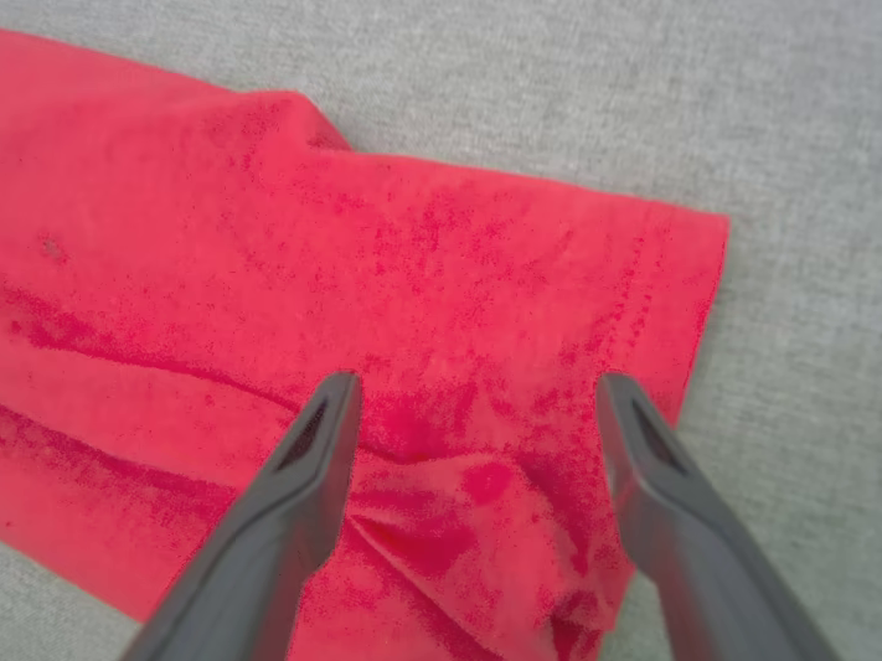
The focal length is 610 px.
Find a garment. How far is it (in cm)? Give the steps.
Position in the image: (176, 226)
Opposite edges: (67, 578), (208, 84)
Span in the image = sqrt((208 - 67)**2 + (578 - 84)**2) = 514 px
Real span ~ 13.4 cm
Distance = focal length * real span / span in the image = 610 * 13.4 / 514 = 15.9 cm
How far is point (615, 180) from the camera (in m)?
0.142
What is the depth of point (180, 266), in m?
0.152
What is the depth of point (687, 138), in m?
0.142
